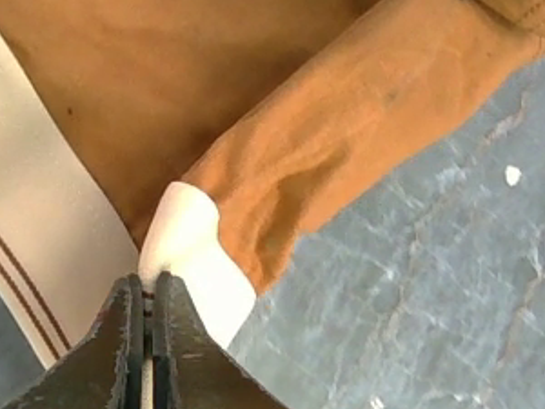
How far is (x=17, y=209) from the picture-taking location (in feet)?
0.557

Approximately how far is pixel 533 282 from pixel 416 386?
62mm

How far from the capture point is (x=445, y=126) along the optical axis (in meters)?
0.235

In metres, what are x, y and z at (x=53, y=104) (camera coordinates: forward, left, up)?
(0.178, 0.056, 0.026)

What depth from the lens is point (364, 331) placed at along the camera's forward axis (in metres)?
0.224

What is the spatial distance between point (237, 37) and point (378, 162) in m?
0.054

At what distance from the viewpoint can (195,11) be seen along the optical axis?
19.8cm

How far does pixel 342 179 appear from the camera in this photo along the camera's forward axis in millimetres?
193

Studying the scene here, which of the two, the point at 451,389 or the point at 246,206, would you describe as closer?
the point at 246,206

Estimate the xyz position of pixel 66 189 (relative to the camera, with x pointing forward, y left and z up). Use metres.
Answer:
(0.177, 0.053, 0.004)

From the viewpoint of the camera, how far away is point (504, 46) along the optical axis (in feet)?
0.806

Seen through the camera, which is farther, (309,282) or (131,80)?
(309,282)

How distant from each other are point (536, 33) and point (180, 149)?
13.3cm

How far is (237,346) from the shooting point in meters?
0.201

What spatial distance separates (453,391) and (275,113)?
118 millimetres

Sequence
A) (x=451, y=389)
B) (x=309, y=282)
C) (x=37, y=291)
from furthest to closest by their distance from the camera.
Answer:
(x=451, y=389) > (x=309, y=282) > (x=37, y=291)

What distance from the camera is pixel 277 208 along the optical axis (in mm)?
184
